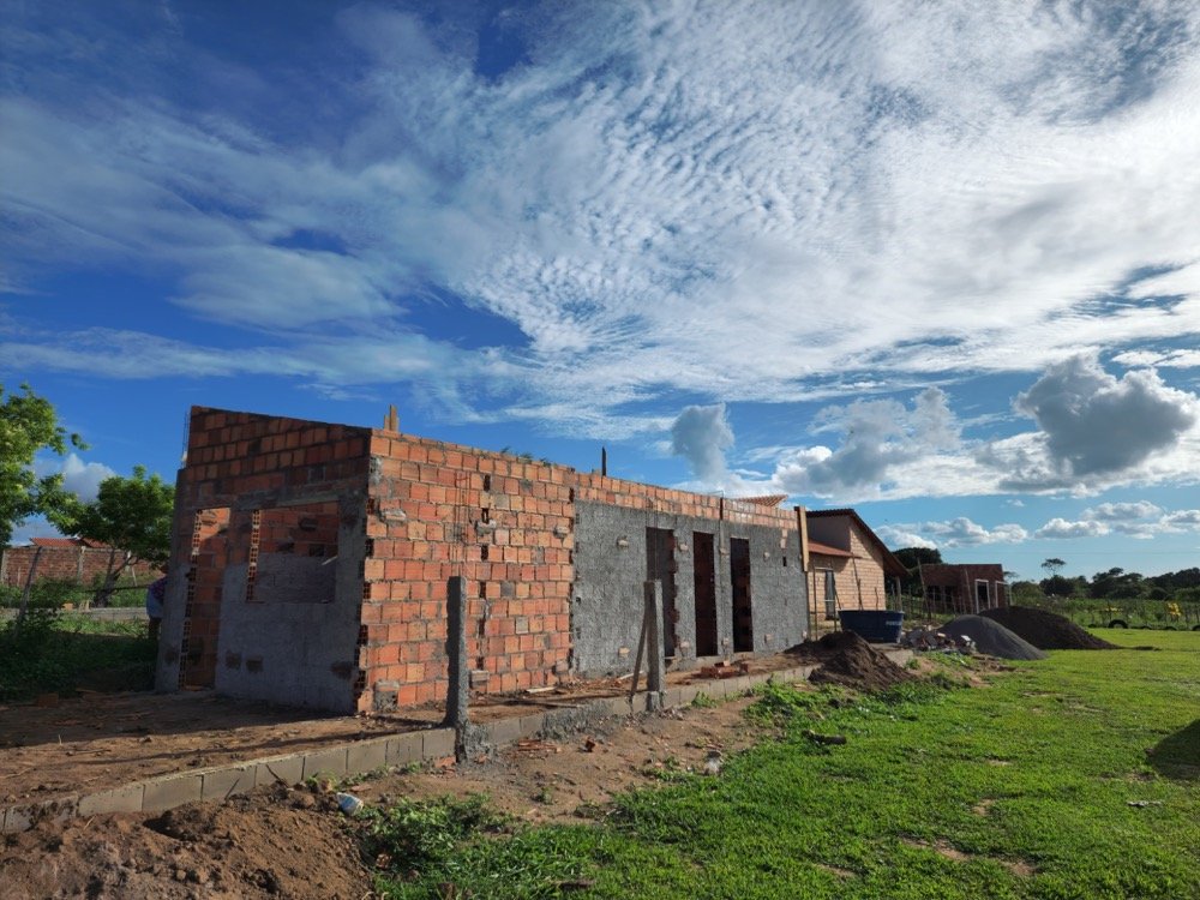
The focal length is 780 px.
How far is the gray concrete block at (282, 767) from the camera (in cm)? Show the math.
Opposite edges: (260, 767), (304, 767)
True size ≈ 30.7 cm
Size in the image = 304 - 260 = 44 px
Depth = focal length · true size / size in the image = 780 · 30.7 / 44 = 544.2 cm
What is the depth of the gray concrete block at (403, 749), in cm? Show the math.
Opposite edges: (403, 734), (403, 766)
True size ≈ 25.5 cm
Size in the image = 766 - 734 = 32 px
Depth = focal length · true size / size in the image = 780 · 25.5 / 32 = 621.6 cm
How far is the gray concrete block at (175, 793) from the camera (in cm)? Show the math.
Opposite edges: (143, 797), (201, 788)
True size ≈ 37.4 cm
Size in the image = √((201 - 143)² + (797 - 788)²) = 59 px
Depth = focal length · true size / size in the image = 780 · 37.4 / 59 = 494.4 cm
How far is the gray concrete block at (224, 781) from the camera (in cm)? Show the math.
Opposite edges: (202, 790), (254, 774)
True size ≈ 36.6 cm
Size in the image = √((254 - 202)² + (790 - 774)²) = 54 px
Depth = focal length · true size / size in the image = 780 · 36.6 / 54 = 528.7 cm
